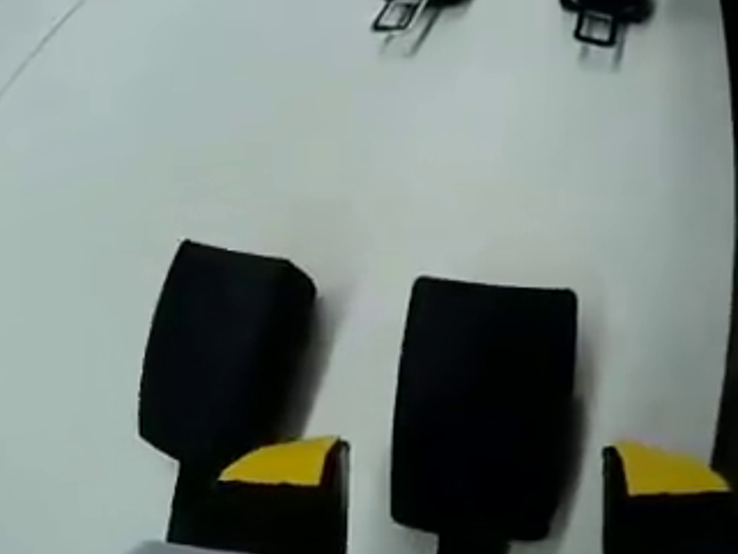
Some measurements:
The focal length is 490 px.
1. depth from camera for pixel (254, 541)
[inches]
2.9 inches.
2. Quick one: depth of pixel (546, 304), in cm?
13.1 centimeters from the camera.
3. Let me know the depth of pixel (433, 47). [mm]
About 227 millimeters from the camera.
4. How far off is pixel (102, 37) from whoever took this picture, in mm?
The camera is 316 millimeters from pixel (102, 37).
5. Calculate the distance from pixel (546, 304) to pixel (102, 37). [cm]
Close to 38.0 centimeters.
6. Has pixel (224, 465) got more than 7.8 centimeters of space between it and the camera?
Yes
